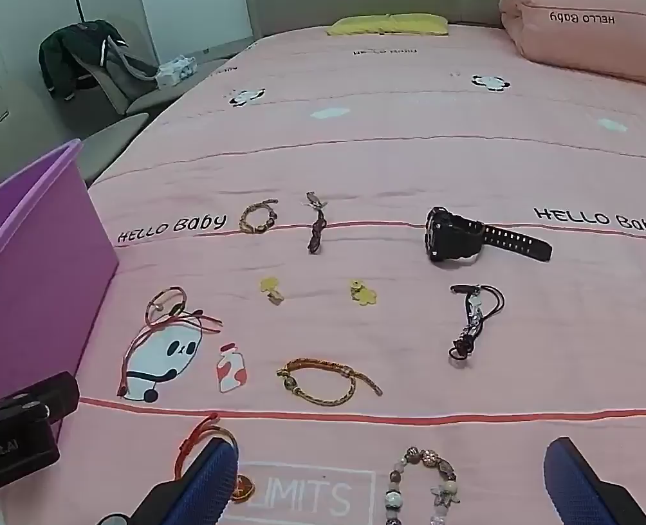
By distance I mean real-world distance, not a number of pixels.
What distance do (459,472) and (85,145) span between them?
1.437 meters

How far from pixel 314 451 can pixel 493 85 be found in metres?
0.884

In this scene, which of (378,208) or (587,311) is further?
(378,208)

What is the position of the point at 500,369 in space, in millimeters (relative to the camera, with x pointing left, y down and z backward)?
(-143, 84, -287)

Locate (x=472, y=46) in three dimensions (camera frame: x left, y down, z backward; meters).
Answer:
(-0.465, -0.781, -1.160)

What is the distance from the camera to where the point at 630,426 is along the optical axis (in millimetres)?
221

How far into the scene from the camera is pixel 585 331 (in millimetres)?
297

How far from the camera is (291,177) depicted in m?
0.580

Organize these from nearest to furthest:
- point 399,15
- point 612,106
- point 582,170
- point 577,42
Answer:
point 582,170, point 612,106, point 577,42, point 399,15

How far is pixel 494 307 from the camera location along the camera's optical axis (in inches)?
13.24

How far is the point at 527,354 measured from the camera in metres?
0.292

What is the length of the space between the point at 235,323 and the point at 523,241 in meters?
0.312

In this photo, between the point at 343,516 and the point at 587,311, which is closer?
the point at 343,516

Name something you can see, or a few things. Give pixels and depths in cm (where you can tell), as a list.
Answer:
- bead bracelet (422, 500)
- watch (475, 237): 37.5 cm
- dark cord (473, 320)
- pink pillow (599, 27)
- braided brown bracelet (325, 385)

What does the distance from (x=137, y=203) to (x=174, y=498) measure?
649mm

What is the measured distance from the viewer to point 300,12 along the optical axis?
1.575m

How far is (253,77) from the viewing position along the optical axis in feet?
3.595

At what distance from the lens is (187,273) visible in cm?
45.8
